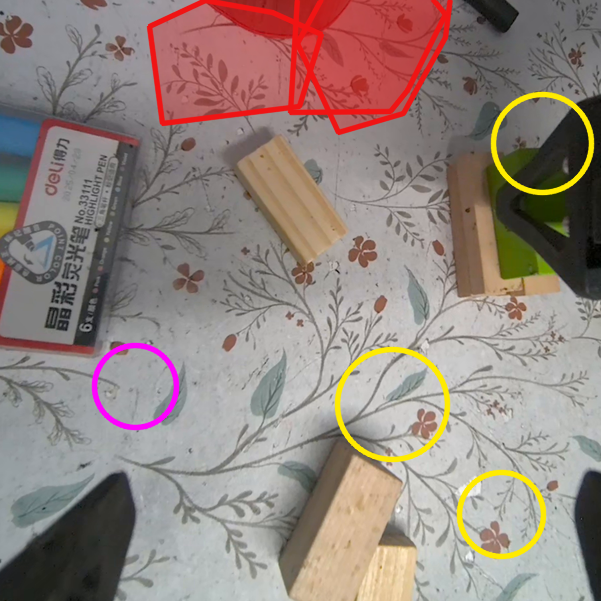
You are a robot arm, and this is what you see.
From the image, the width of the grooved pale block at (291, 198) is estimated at 32 millimeters.
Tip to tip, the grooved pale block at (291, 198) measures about 61 millimeters.
